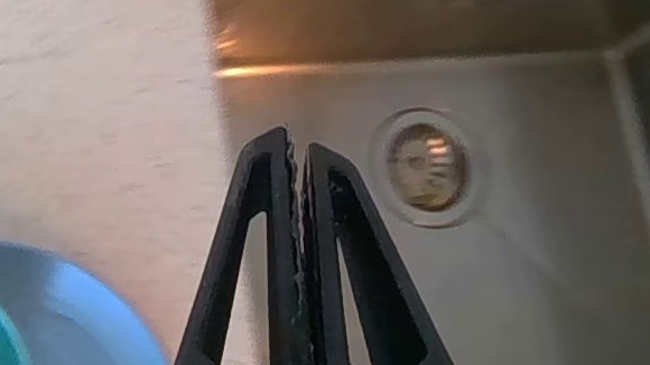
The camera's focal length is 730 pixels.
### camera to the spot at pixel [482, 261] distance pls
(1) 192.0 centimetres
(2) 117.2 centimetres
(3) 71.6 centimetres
3

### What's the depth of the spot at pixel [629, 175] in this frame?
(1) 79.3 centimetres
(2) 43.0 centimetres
1

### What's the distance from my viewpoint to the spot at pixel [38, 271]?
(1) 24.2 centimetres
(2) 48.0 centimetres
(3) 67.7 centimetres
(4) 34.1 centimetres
4

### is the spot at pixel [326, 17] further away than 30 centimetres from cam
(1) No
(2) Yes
2

